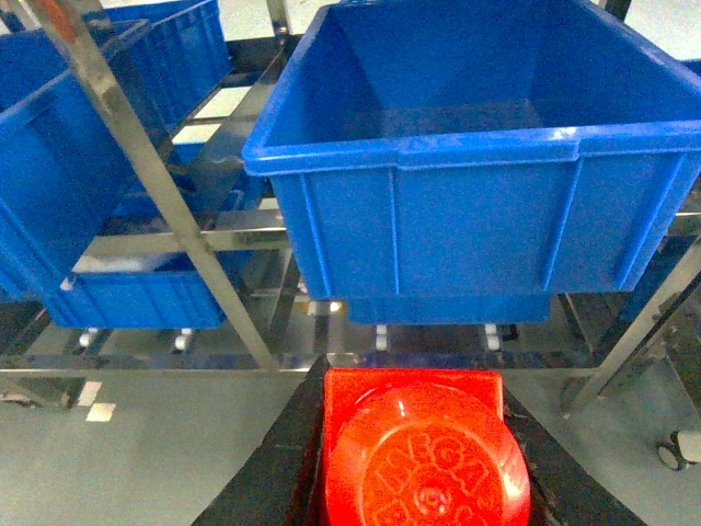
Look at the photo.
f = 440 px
Q1. how far between the surface at (674,183) and the red block at pixel (422,455)
(in meters)
A1. Around 0.335 metres.

Q2. distance camera the red block at pixel (422,455)
(in meters)
A2. It's about 0.064 metres away.

Q3. Report the depth value at the surface at (455,493). (in meters)
A3. 0.065 metres.

Q4. What distance is the surface at (21,184) from the camera at in meters?
A4. About 0.433 metres from the camera.

Q5. Estimate the distance that separates the surface at (455,493) and the surface at (300,206). (in meters)
A5. Around 0.295 metres, point to point.

